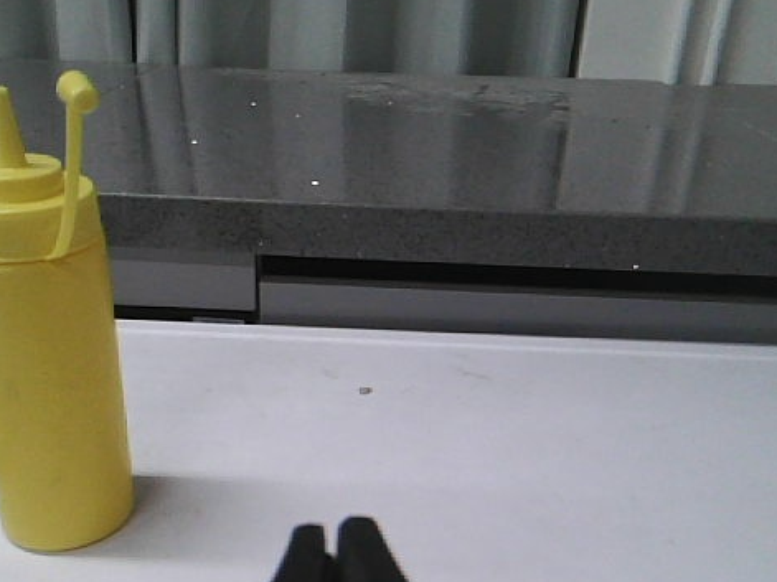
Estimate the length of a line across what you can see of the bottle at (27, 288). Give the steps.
Physical size ≈ 19.1 cm
Endpoints: (12, 106), (51, 551)
Size in the image = √((51 − 12)² + (551 − 106)²) = 447 px
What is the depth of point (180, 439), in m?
0.464
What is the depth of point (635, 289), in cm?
58.9
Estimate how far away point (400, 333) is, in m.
0.590
